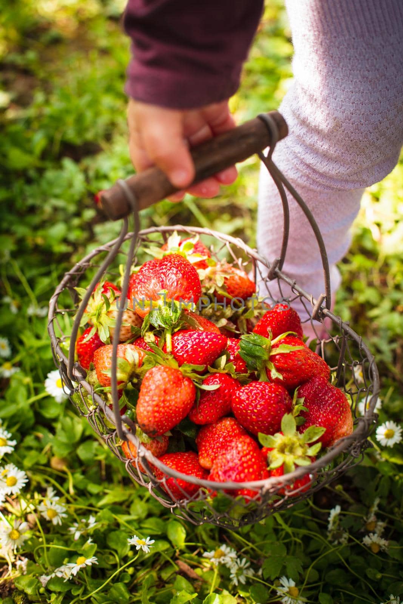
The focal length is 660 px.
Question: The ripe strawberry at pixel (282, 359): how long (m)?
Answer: Approximately 0.045 m.

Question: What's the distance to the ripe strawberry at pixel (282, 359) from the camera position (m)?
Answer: Approximately 0.318 m.

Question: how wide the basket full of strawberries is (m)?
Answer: Approximately 0.161 m.

